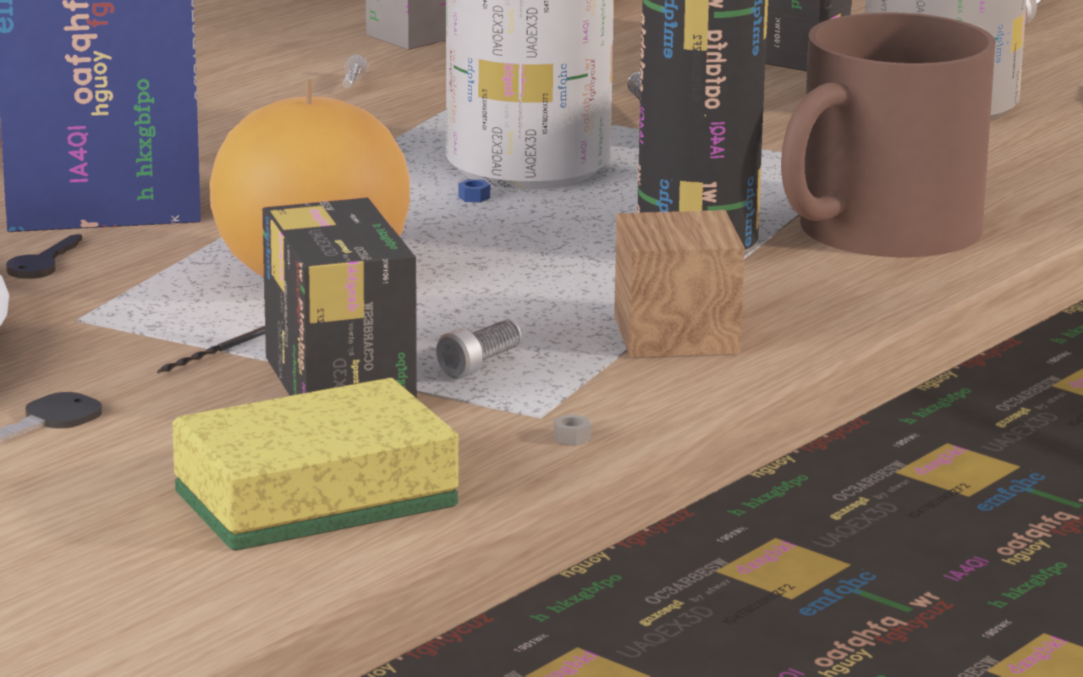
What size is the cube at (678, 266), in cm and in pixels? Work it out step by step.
Actual span ≈ 6.1 cm
Opposite edges: (677, 211), (681, 354)
Span in the image = √((681 - 677)² + (354 - 211)²) = 143 px
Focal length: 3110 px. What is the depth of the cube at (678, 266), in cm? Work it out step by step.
Distance from the camera = focal length · actual span / span in the image = 3110 · 6.1 / 143 = 132.7 cm
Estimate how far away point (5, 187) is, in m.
1.362
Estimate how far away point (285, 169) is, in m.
1.265
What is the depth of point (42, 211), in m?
1.369
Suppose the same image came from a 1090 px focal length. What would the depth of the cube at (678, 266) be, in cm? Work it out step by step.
Distance from the camera = focal length · actual span / span in the image = 1090 · 6.1 / 143 = 46.5 cm
